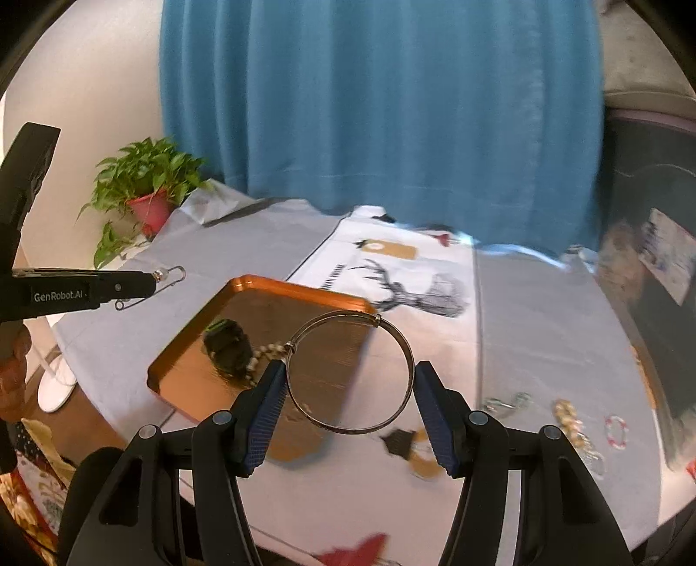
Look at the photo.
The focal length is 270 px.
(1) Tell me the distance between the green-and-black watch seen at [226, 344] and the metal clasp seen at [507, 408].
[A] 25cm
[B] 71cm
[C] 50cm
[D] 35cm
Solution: [D]
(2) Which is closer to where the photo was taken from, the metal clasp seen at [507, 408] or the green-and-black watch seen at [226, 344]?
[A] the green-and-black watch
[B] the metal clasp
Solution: [B]
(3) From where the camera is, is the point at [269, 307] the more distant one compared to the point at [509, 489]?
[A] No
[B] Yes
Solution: [B]
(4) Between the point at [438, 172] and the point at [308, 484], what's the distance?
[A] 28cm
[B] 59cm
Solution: [B]
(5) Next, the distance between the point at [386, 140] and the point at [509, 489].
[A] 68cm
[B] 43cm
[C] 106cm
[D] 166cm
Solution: [A]
